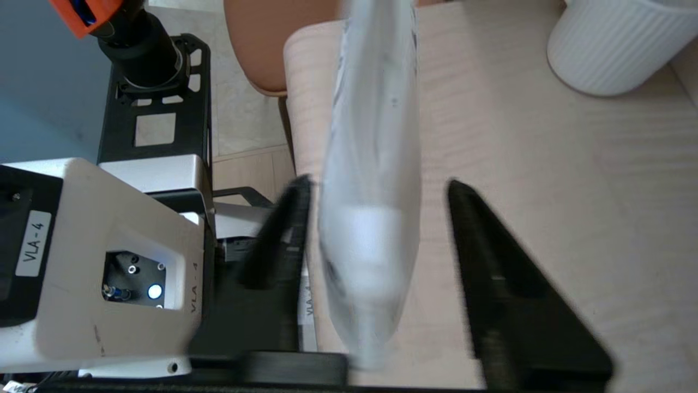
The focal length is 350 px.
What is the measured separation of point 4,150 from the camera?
3.171ft

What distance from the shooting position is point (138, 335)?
30.6cm

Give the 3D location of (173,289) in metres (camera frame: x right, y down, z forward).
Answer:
(-0.209, 0.108, 0.408)

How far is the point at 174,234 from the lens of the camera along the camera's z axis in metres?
0.399

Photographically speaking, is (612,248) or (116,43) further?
(116,43)

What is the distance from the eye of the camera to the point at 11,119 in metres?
0.866

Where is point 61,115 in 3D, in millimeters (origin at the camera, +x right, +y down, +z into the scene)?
(-771, -214, 919)

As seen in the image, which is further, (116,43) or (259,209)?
(259,209)

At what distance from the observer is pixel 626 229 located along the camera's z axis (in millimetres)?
274

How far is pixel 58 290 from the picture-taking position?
0.223m

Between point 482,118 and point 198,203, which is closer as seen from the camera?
point 482,118

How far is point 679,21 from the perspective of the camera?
246mm

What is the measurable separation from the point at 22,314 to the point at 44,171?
95mm

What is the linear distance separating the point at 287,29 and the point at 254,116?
23.17 inches

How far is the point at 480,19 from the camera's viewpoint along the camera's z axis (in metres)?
0.361

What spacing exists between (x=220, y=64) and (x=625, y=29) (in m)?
1.455

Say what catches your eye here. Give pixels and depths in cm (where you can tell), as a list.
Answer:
- bag [377, 109]
- white ribbed mug [615, 43]: 27.3 cm

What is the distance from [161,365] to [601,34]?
1.683 feet
